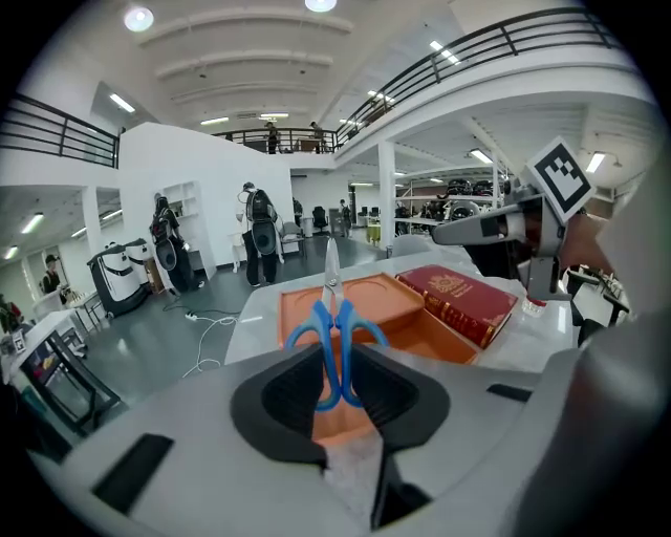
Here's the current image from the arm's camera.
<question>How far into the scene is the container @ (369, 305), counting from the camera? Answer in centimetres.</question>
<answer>Around 26.9 cm.</answer>
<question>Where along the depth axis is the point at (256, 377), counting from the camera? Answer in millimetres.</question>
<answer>Around 59 mm.</answer>
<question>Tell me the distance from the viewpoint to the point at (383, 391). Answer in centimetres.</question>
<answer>Around 7.1 cm.</answer>
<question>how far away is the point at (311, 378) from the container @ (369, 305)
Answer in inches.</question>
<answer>Around 7.7 in.</answer>
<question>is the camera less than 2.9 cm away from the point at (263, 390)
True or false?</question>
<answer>False.</answer>
